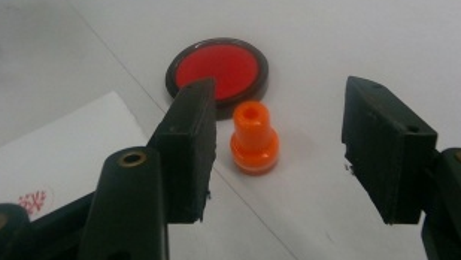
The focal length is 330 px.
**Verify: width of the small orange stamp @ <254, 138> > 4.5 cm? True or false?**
False.

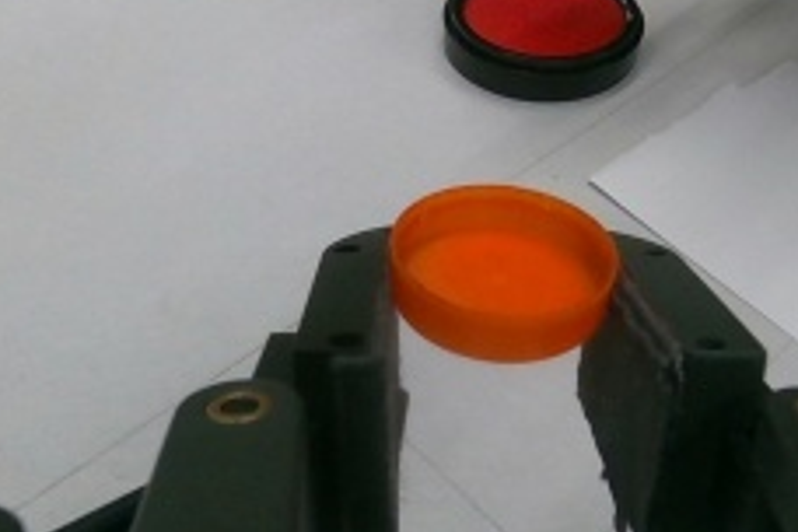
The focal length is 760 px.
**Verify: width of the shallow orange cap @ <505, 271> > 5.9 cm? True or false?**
False.

